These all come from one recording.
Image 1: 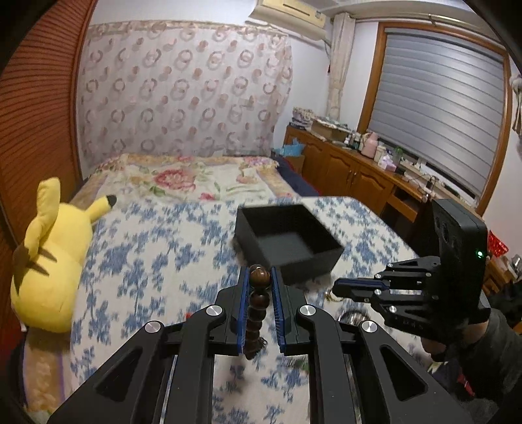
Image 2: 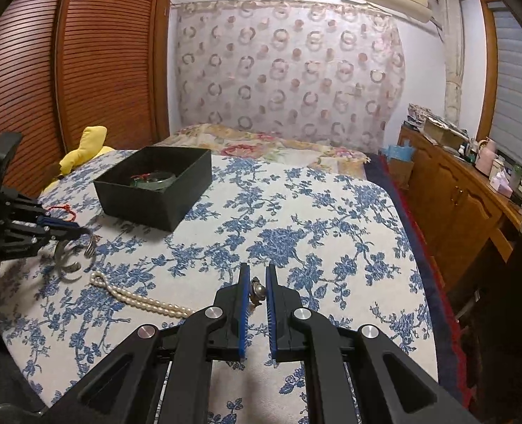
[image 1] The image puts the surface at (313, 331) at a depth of 0.06 m.
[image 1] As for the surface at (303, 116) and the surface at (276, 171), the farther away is the surface at (303, 116).
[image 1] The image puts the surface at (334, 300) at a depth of 0.27 m.
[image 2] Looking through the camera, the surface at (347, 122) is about 1.89 m away.
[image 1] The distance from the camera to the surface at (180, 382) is 0.04 m.
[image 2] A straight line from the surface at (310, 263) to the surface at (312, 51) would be 2.12 m long.
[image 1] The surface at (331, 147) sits 1.70 m from the camera.
